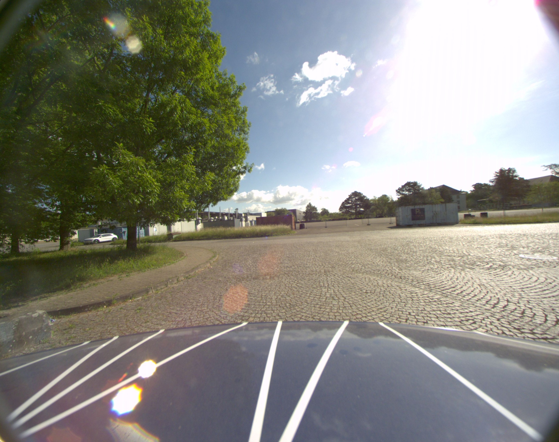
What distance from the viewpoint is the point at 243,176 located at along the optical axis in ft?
35.8

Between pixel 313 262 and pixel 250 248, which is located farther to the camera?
pixel 250 248

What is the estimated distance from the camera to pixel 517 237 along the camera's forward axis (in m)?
10.8

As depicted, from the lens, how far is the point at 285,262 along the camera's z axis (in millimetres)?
8326

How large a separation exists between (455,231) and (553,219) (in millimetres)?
13082

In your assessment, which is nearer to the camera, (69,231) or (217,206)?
(217,206)

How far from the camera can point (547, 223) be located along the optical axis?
18403mm

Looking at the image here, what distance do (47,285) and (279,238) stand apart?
1613 cm

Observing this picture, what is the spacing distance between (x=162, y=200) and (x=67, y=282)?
3262mm

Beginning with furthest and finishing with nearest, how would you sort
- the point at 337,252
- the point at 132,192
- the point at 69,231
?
the point at 69,231 > the point at 337,252 > the point at 132,192

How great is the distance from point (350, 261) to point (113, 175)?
8.49 metres

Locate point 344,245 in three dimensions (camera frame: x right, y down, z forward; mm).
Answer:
(3934, 1390, 12127)

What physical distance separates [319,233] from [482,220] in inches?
716

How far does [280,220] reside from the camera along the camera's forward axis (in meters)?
31.9

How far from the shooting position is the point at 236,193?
11.0 meters

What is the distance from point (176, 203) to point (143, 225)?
10.5ft

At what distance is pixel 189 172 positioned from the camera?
21.6 ft

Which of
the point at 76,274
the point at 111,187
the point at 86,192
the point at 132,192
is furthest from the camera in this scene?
the point at 76,274

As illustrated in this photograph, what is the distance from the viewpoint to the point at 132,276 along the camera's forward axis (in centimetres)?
651

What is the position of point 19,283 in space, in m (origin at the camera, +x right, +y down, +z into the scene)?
(-7.77, 1.80, 5.85)

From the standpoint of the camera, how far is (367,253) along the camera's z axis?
919cm

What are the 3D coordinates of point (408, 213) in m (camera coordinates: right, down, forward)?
(16.20, -1.22, 24.83)

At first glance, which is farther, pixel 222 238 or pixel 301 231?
pixel 301 231
